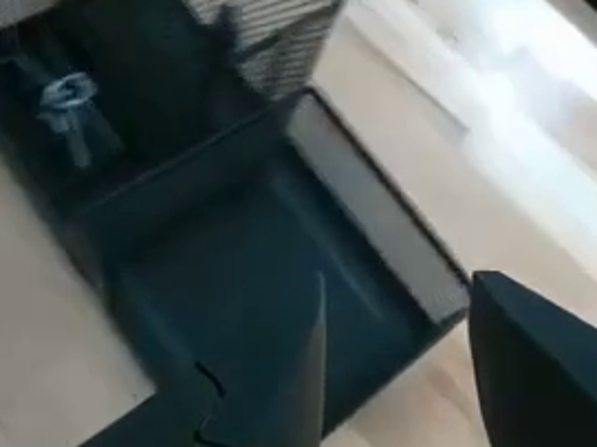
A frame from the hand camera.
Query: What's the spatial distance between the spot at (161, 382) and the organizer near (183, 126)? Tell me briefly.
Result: Looks like 10.2 cm.
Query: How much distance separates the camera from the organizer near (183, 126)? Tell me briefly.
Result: Roughly 29.9 cm from the viewpoint.
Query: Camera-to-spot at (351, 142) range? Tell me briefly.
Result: It's about 29.9 cm away.
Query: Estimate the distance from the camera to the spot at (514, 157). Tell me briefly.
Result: The depth is 34.6 cm.
